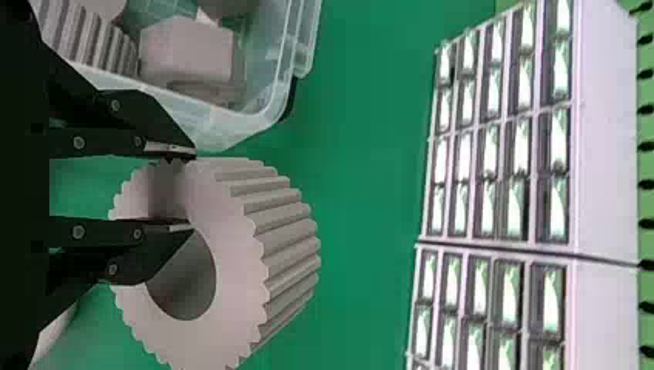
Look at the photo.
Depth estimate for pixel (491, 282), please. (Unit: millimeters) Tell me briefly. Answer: Pixel (491, 282) has a depth from the camera of 397 millimeters.
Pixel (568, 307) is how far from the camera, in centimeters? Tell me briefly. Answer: Pixel (568, 307) appears at a camera distance of 32.9 centimeters.
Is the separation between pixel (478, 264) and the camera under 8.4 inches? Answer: no
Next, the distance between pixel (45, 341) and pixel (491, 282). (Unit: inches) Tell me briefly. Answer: A string stretched from pixel (45, 341) to pixel (491, 282) would measure 17.3 inches.
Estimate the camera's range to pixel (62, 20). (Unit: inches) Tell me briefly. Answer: The depth of pixel (62, 20) is 9.0 inches.
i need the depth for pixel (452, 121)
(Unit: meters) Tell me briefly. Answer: From where the picture was taken, pixel (452, 121) is about 0.508 meters away.
